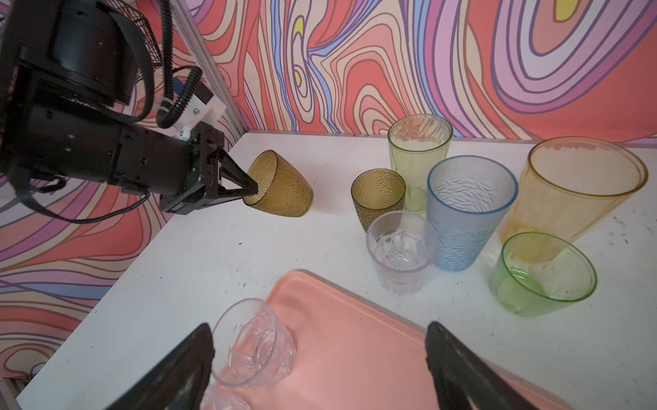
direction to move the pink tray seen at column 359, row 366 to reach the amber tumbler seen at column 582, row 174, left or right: right
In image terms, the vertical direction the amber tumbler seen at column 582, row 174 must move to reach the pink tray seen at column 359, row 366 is down.
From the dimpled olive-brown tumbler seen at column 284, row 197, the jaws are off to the right as seen in the photo.
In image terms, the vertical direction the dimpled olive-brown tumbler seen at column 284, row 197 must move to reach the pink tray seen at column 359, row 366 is down.
